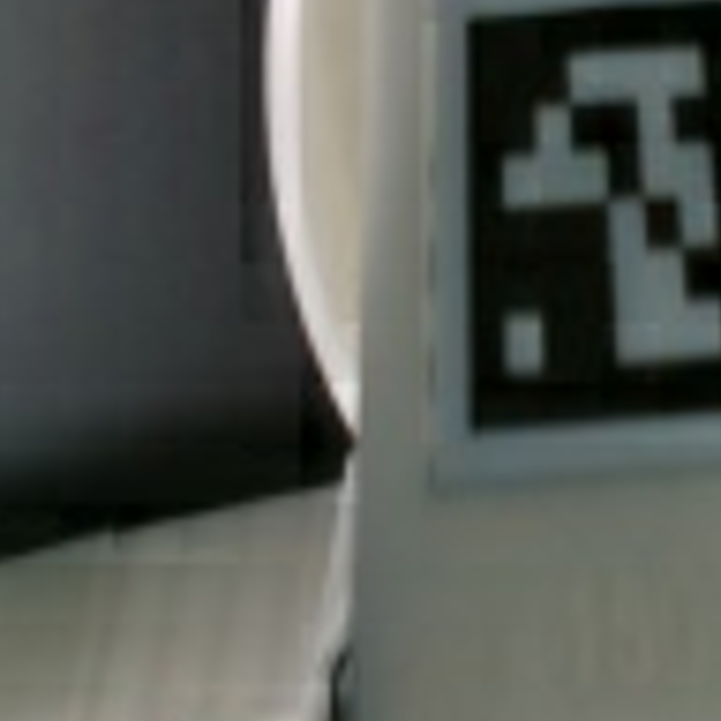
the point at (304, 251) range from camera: 15.9 cm
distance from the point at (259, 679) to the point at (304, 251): 5.4 cm
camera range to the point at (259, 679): 19.8 cm
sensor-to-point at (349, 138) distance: 16.4 cm
